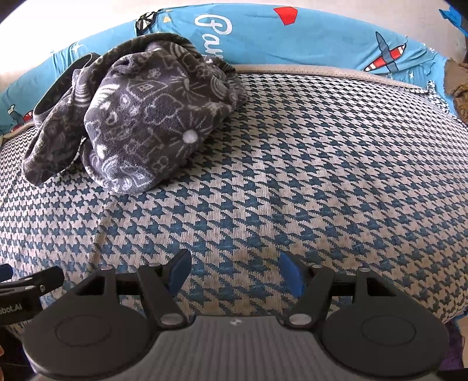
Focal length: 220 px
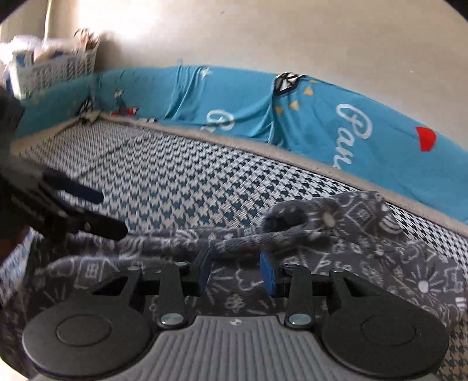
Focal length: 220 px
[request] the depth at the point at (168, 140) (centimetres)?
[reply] Approximately 47.1 cm.
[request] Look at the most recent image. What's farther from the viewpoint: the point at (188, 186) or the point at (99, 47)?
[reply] The point at (99, 47) is further.
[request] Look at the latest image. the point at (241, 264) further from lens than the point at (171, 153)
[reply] No
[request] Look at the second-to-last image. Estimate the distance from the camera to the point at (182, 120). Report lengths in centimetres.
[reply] Maybe 21.3 cm.
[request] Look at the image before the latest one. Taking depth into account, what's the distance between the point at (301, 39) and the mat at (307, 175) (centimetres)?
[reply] Somewhere around 39.3 cm.
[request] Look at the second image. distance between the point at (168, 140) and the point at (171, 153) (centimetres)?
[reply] I get 6.9 cm.
